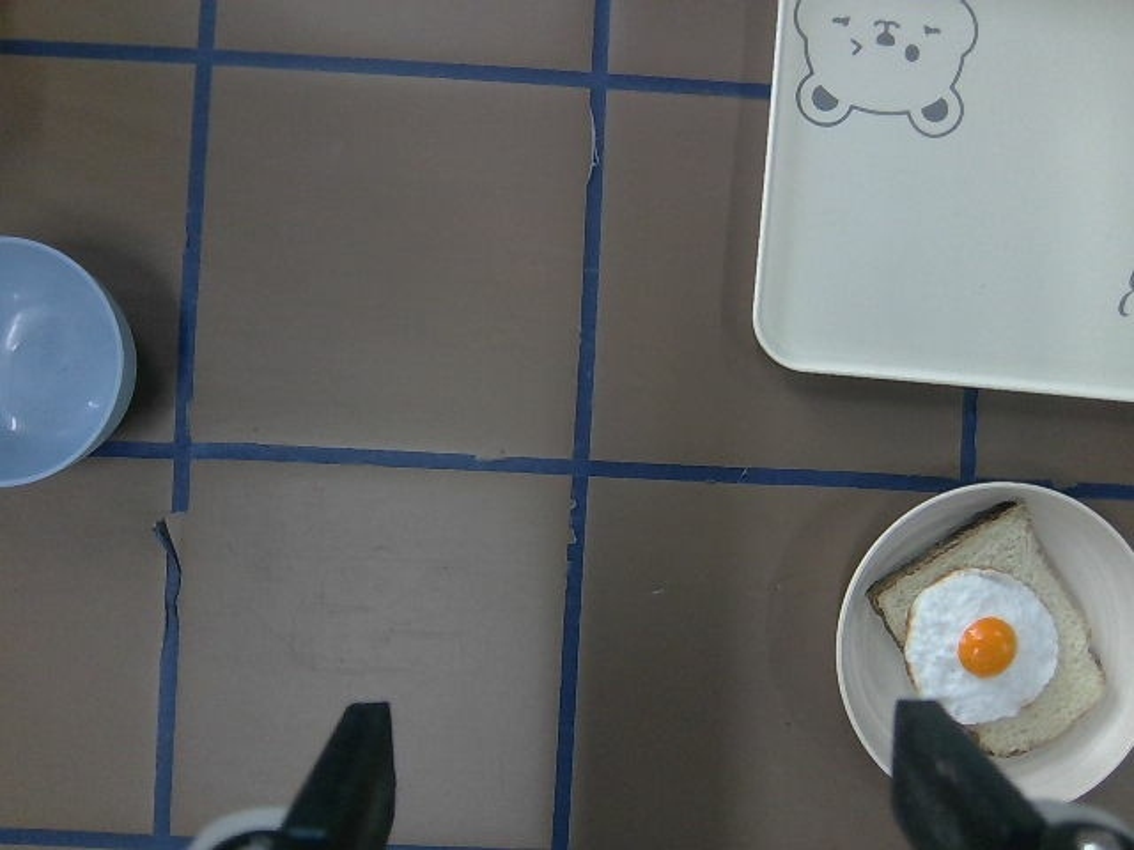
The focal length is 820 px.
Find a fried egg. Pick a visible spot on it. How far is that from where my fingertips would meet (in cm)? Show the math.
Where the fingertips would meet: at (635, 722), depth ≈ 16.0 cm
Fried egg: at (982, 638), depth ≈ 47.4 cm
Forward = object depth - fingertip depth = 47.4 - 16.0 = 31.4 cm
Right of the fingertips ≈ 22.5 cm
Down from the fingertips ≈ 6.4 cm
Total distance = √(forward² + right² + down²) = √(31.4² + 22.5² + 6.4²) = 39.2 cm
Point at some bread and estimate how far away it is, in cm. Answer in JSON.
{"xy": [998, 540], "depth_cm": 48.8}
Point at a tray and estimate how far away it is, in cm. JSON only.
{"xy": [947, 220], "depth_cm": 50.8}
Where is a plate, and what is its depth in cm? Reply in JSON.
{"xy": [1092, 556], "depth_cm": 49.5}
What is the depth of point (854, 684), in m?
0.485
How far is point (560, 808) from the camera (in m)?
0.499
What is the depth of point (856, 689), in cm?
48.5
